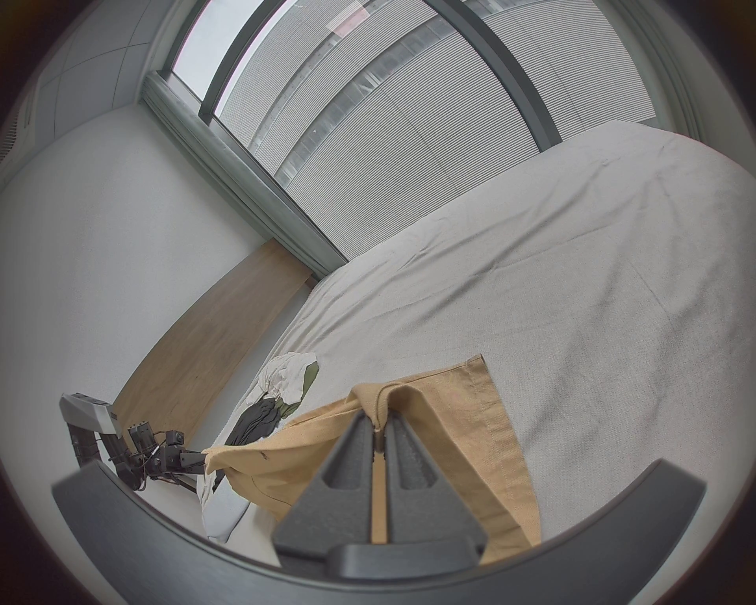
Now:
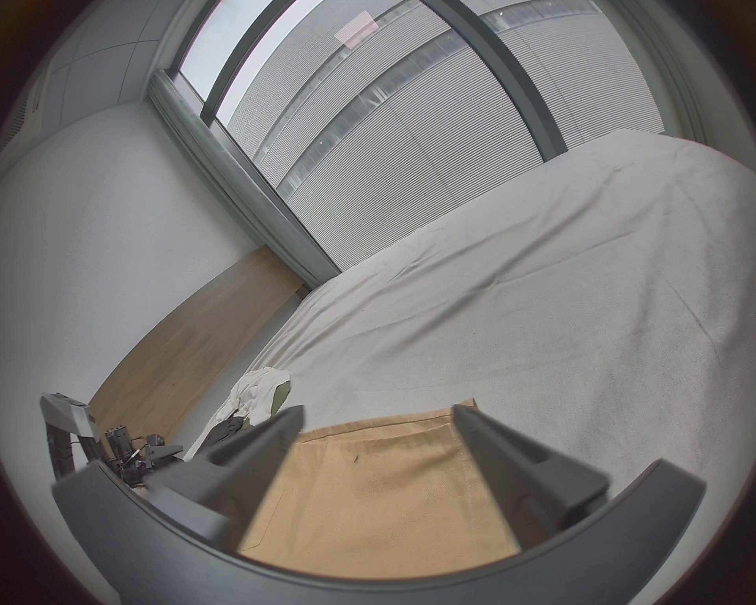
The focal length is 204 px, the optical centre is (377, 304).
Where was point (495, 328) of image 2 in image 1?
[494, 303]
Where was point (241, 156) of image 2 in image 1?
[242, 152]
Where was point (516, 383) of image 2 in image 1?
[511, 341]
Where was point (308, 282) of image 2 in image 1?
[316, 272]
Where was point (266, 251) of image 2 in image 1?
[274, 243]
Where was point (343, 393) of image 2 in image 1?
[373, 364]
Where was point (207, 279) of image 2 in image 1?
[220, 274]
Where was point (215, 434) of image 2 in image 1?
[248, 417]
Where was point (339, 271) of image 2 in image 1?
[346, 259]
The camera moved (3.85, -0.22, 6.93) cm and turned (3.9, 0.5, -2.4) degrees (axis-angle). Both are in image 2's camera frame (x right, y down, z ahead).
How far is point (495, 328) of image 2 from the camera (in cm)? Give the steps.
Same point in image 1: (494, 303)
Lens distortion: too large to triangulate
Depth ≈ 22.6 cm
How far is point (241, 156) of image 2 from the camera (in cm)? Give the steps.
Same point in image 1: (242, 152)
Lens distortion: too large to triangulate
Depth ≈ 99.8 cm
